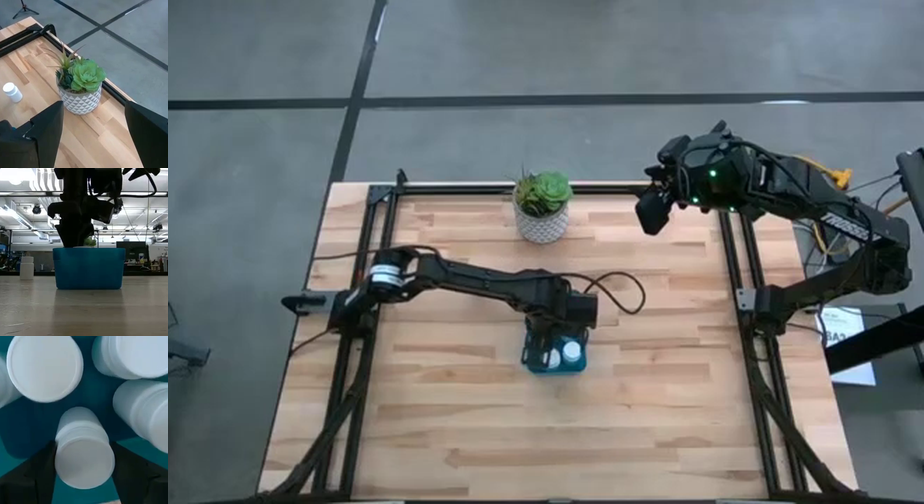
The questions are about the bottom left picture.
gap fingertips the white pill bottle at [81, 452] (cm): 2.6
